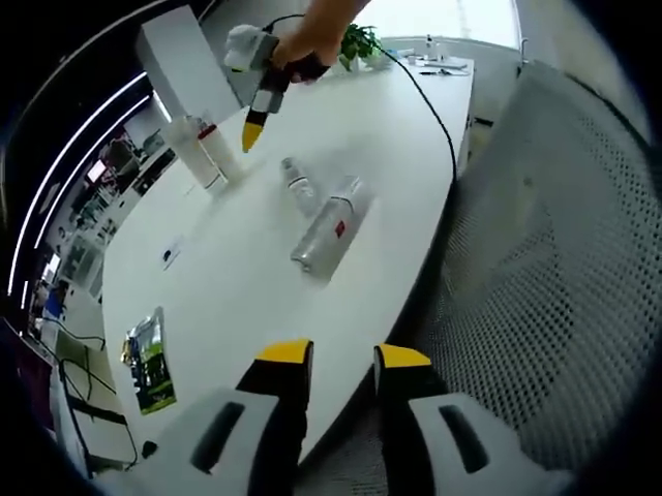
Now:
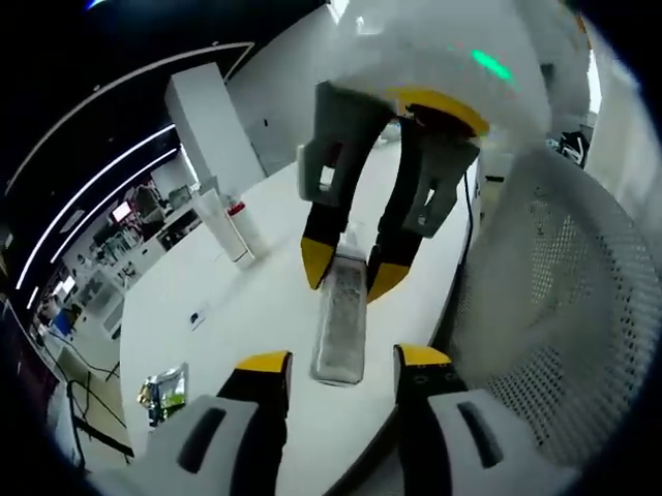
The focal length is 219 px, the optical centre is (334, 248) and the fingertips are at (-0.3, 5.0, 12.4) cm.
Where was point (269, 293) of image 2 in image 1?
[244, 217]
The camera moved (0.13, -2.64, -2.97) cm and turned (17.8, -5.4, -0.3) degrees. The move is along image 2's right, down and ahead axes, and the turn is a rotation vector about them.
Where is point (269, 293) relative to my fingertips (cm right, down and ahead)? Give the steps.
In image 1: (244, 217)
Lens distortion: small
With the camera's turn undone = (244, 217) rotated by (-17.8, 5.4, 0.3) degrees = (267, 285)
Shift in y = 285 - 293 = -8 px, too small to triangulate
Depth by eye ~ 35.6 cm
Right of the camera ~ -11.1 cm
Down from the camera ~ 7.8 cm
From the fingertips = (right, down, depth) - fingertips = (-11.1, 7.8, 35.6) - (-0.3, 5.0, 12.4) = (-10.8, 2.8, 23.2) cm
If I closed now, would that point be between the fingertips? no
